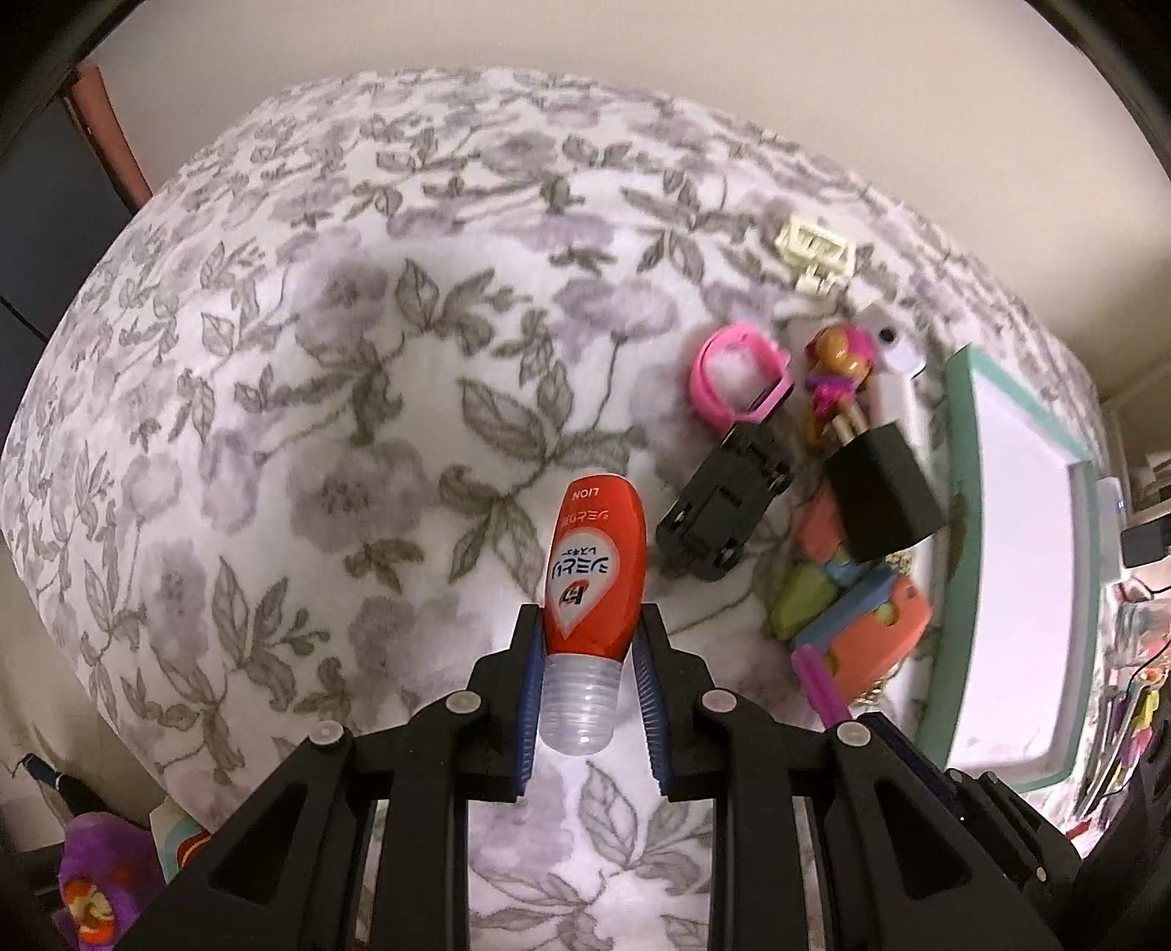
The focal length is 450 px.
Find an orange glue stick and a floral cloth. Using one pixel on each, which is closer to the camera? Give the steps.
Orange glue stick: at (595, 576), depth ~ 11.3 cm
Floral cloth: at (302, 431), depth ~ 19.5 cm
Depths: 11.3 < 19.5
Closer to the camera: orange glue stick
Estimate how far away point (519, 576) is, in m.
0.19
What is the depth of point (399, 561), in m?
0.18
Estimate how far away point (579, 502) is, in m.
0.13
